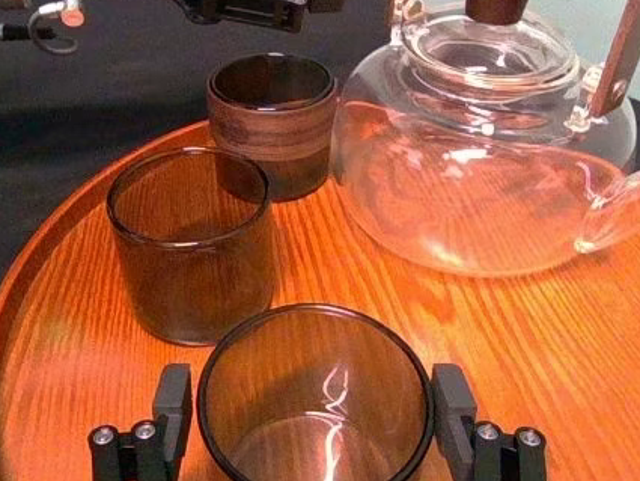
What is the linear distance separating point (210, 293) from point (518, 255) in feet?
0.450

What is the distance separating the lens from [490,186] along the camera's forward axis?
25.6 centimetres

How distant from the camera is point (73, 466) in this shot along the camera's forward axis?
0.210 metres

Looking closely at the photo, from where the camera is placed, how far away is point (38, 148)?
1.211ft

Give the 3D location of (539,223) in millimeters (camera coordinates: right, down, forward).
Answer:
(95, -7, 261)

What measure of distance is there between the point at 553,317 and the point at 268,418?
140mm

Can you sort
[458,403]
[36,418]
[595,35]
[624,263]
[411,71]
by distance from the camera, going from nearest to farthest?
[458,403]
[36,418]
[411,71]
[624,263]
[595,35]

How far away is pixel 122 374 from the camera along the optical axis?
23.9 cm

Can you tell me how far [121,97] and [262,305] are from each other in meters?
0.242

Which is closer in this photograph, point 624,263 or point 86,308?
point 86,308

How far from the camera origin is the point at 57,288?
0.894 ft

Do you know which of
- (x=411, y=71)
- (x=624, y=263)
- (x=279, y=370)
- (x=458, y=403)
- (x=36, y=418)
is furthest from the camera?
(x=624, y=263)

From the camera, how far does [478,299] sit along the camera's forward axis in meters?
0.278

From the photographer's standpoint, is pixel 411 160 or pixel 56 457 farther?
pixel 411 160

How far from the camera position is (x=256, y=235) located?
23.4cm

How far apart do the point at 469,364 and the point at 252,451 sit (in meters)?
0.100

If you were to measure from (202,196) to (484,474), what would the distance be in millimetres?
183

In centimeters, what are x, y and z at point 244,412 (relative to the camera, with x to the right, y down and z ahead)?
(-2.5, 5.6, 19.6)

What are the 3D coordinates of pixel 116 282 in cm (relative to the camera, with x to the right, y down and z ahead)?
(-9.6, 2.0, 27.7)

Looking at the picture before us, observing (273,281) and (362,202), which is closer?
(273,281)

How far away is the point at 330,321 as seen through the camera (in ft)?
0.623

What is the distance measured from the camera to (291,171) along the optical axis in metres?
0.315

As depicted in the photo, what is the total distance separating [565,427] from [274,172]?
0.178 metres
